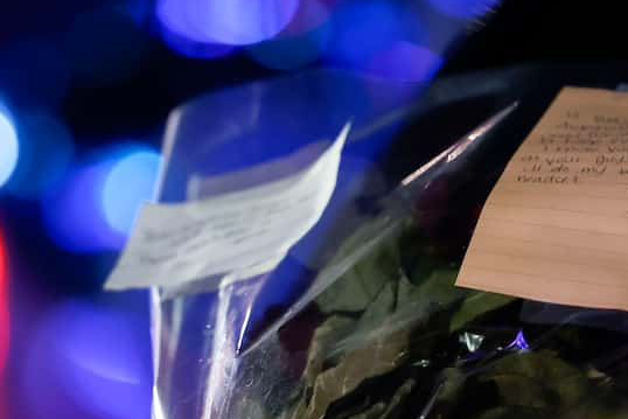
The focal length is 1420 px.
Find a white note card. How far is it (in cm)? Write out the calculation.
Pixel: (228, 229)
Endpoints: (104, 285), (337, 177)
Apparent span = sqrt((337 - 104)^2 + (285 - 177)^2) = 257 px
Physical span ≈ 12.4 cm
Distance = focal length * physical span / apparent span = 1420 * 12.4 / 257 = 68.5 cm
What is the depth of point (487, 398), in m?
0.553
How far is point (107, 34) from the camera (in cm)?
89.1
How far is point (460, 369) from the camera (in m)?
0.561
